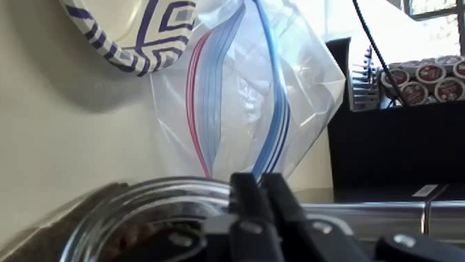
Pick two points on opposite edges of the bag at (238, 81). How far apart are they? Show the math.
Physical size ≈ 12.2 cm
Edge pixels: (189, 43), (314, 140)
Size in the image = √((314 − 189)² + (140 − 43)²) = 158 px
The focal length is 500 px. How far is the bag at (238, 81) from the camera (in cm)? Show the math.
Depth = focal length × physical size / size in the image = 500 × 12.2 / 158 = 38.6 cm
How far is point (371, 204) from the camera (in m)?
0.473
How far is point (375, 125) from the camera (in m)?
0.745
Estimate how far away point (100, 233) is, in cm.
17.0
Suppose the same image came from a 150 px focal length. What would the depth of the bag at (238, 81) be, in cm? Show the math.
Depth = focal length × physical size / size in the image = 150 × 12.2 / 158 = 11.6 cm
